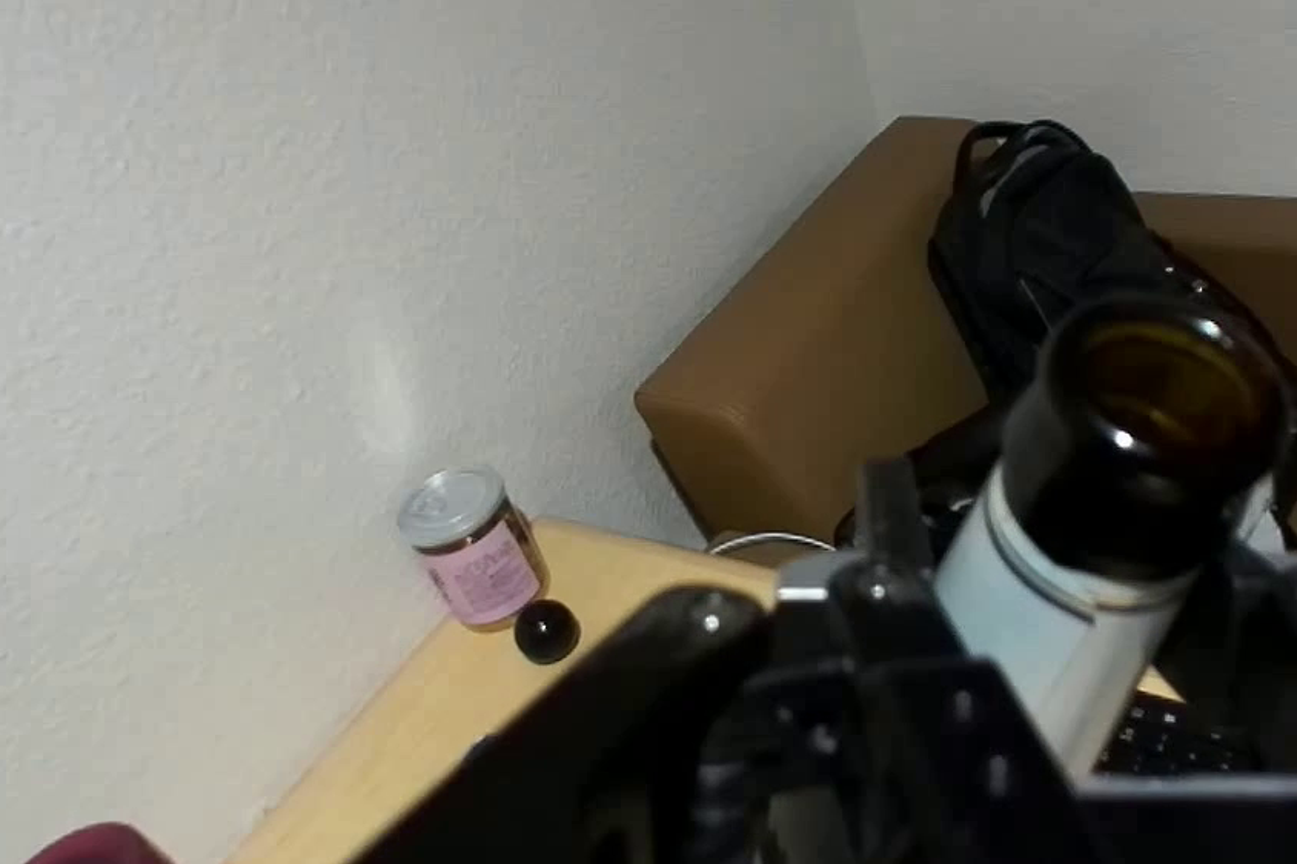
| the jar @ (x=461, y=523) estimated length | 12.9cm. |
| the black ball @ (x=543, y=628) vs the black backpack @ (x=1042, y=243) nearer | The black ball. |
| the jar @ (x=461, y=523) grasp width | 8.4cm. |
